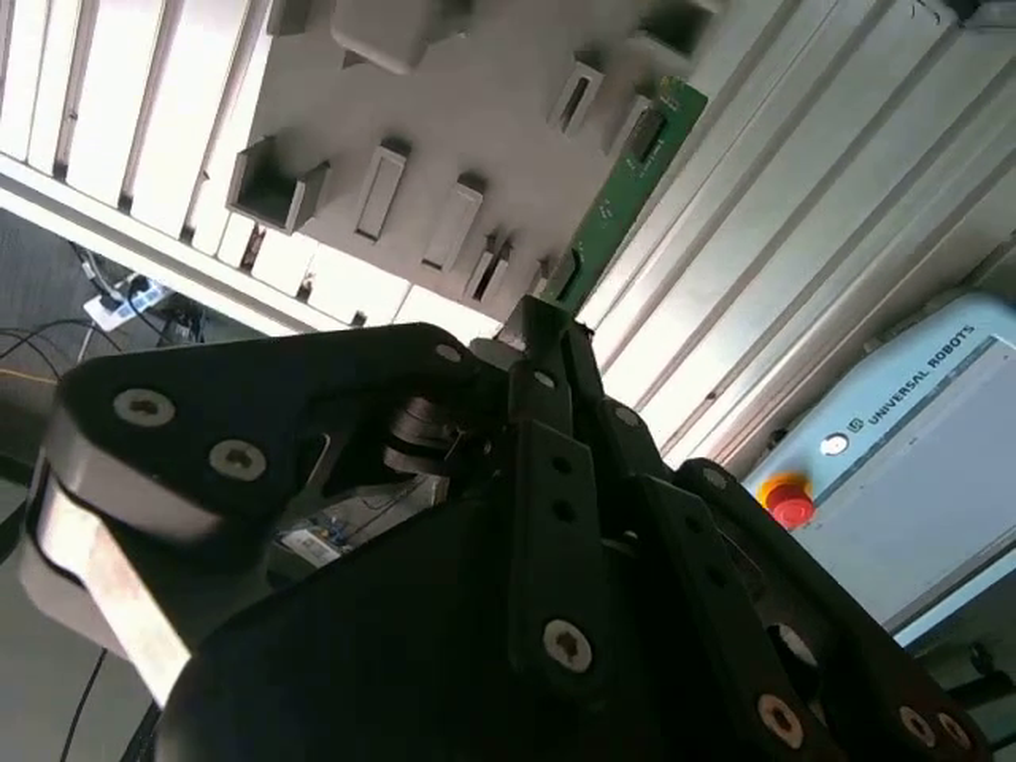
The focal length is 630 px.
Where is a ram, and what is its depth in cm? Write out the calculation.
Position in the image: (627, 167)
Endpoints: (553, 299), (685, 84)
Apparent size = √((685 - 553)² + (299 - 84)²) = 252 px
Real size ≈ 6.2 cm
Depth = focal length · real size / apparent size = 630 · 6.2 / 252 = 15.5 cm
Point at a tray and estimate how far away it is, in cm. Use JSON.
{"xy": [461, 113], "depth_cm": 34.3}
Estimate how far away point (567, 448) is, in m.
0.10
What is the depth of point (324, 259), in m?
0.40
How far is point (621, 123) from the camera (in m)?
0.34
